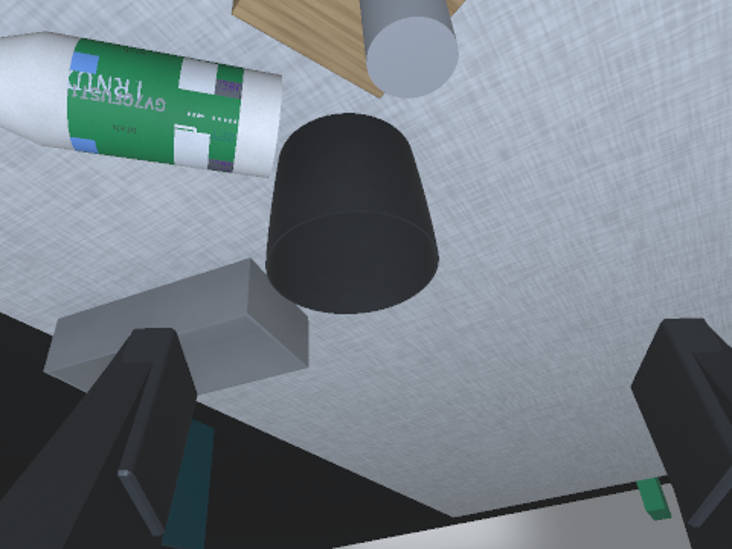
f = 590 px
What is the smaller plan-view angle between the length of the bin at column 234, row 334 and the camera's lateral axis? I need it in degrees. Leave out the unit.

22

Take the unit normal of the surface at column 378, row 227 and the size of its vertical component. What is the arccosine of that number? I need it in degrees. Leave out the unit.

85

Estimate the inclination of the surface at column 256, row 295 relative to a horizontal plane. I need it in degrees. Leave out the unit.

90

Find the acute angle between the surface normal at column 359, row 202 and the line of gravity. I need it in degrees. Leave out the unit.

89

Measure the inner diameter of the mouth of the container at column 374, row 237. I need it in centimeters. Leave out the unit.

7

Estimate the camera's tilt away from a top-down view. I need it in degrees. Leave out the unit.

54

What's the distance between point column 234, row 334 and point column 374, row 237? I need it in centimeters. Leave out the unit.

16

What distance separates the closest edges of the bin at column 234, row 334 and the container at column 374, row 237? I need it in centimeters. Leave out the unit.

5

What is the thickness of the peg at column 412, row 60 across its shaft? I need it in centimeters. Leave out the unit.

3

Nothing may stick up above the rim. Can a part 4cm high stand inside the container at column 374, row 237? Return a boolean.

true

